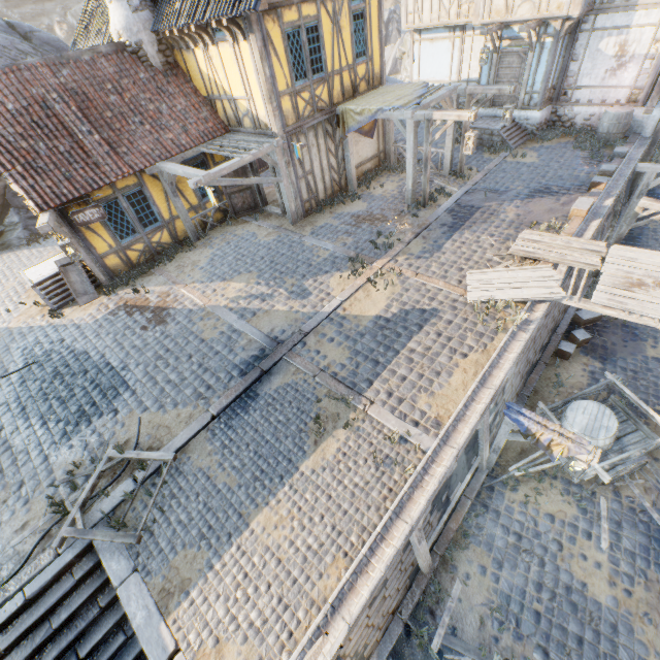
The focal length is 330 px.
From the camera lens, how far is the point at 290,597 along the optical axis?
473 centimetres

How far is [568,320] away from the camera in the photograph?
11031 millimetres

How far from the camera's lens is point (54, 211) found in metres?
9.26

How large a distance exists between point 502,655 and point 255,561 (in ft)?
17.2

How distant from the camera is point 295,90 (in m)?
10.2

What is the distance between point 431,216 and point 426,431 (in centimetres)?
796

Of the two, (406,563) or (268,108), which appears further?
(268,108)

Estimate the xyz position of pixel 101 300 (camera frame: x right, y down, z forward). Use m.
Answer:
(-7.53, -0.97, 10.88)

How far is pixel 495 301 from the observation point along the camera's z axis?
802 cm

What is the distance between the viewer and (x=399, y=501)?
17.3 feet

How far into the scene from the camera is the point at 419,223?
11219 millimetres

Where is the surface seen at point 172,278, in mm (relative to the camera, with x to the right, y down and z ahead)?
(-5302, -1721, 11125)

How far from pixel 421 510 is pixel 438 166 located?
13.0m

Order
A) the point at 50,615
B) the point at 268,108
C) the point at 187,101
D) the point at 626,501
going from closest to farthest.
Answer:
the point at 50,615, the point at 626,501, the point at 268,108, the point at 187,101

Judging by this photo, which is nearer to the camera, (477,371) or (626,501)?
(477,371)

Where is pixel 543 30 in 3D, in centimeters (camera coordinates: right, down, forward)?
(821, -1150, 1266)

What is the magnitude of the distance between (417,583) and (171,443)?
583 cm

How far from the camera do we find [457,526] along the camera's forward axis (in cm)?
746

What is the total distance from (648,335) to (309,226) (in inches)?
464

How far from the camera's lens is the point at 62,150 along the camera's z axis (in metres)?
9.51

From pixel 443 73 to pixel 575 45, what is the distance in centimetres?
627

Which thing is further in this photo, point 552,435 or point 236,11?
point 236,11

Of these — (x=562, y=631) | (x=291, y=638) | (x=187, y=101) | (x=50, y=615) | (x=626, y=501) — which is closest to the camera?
(x=291, y=638)
